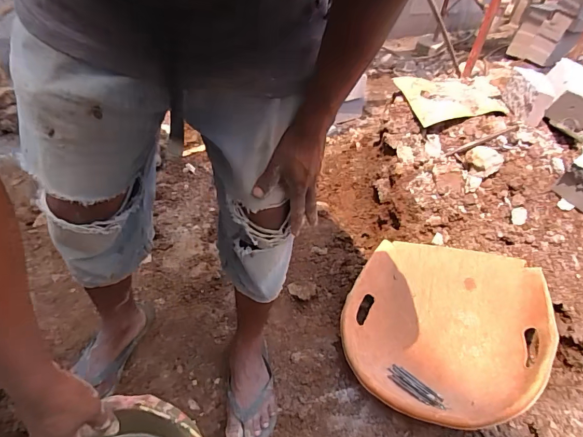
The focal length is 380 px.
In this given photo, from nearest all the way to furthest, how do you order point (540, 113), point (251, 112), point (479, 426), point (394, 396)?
point (251, 112)
point (479, 426)
point (394, 396)
point (540, 113)

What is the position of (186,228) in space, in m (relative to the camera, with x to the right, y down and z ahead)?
(-0.319, 0.033, 1.207)

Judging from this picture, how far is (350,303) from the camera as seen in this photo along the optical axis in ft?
3.132

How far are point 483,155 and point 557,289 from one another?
39.2 cm

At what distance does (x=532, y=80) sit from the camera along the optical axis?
117.5cm

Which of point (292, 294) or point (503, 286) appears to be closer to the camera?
point (503, 286)

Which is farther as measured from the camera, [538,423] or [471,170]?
[471,170]

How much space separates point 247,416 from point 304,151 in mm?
575

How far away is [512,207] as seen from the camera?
968 millimetres

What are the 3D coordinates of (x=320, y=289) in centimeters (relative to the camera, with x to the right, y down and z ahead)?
(8.3, 19.9, 106.8)

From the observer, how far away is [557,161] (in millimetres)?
1013

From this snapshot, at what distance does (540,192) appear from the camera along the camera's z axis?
976mm

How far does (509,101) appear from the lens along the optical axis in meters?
1.268

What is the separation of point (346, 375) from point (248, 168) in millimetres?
595

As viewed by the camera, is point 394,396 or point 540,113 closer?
point 394,396

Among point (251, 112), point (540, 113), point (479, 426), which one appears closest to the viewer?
point (251, 112)

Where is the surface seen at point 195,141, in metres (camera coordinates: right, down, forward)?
(-0.388, -0.315, 1.626)

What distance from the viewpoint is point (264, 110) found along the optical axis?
20.01 inches

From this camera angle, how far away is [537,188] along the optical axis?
0.983 metres

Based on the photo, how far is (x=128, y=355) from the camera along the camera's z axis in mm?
900

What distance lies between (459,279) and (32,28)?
90.1 centimetres

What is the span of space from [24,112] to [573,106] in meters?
1.330

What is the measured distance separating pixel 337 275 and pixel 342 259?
0.174 ft
